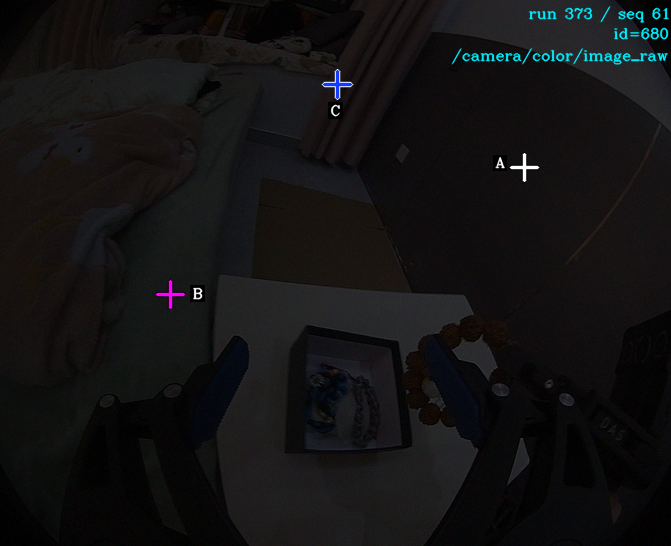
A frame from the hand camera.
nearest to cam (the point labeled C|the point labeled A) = the point labeled A
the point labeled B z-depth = 25.4 cm
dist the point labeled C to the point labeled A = 108.9 cm
